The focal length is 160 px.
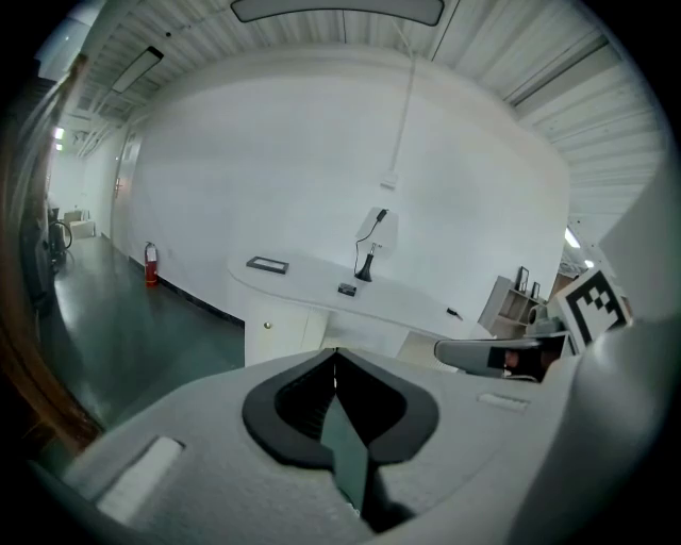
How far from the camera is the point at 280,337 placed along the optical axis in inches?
22.52

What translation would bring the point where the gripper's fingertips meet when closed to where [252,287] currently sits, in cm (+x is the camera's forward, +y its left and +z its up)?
(33.9, 27.1, 0.1)

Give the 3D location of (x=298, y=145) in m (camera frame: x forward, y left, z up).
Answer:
(0.867, 0.267, 0.813)

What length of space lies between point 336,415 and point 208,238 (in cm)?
155.5

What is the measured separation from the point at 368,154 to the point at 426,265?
2.555 ft

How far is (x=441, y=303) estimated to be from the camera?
31.26 inches

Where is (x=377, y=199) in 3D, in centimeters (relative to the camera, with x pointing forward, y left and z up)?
(90.2, -22.4, 42.7)

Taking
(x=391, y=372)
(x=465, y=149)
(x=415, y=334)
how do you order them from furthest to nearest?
(x=465, y=149) > (x=415, y=334) > (x=391, y=372)

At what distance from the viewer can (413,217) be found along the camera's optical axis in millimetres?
902

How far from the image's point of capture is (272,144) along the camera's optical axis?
87.6 centimetres

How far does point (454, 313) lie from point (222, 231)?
1574 millimetres

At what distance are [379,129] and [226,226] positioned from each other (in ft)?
4.100

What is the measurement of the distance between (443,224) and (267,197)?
3.761 feet

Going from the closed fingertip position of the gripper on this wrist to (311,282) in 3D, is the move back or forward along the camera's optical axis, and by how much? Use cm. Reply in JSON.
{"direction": "forward", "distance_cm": 49.6}

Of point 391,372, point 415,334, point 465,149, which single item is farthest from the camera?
point 465,149

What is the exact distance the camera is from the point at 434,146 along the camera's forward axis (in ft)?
2.576

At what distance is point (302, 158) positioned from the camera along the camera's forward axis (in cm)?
88.5

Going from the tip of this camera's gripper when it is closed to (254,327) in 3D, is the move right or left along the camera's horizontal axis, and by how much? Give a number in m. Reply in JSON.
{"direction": "left", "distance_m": 0.343}

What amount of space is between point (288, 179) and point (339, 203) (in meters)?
0.373

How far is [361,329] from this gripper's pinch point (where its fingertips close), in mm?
1053

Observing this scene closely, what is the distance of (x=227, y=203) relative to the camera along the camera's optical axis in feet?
3.257

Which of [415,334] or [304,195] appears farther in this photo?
[304,195]

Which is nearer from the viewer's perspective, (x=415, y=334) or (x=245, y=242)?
(x=415, y=334)

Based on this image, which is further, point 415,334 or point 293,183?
point 293,183

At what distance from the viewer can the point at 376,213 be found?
2.346 ft

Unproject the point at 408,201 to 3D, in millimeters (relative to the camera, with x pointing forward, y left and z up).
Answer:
(885, -413, 418)

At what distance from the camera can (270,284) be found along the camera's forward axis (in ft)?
1.615
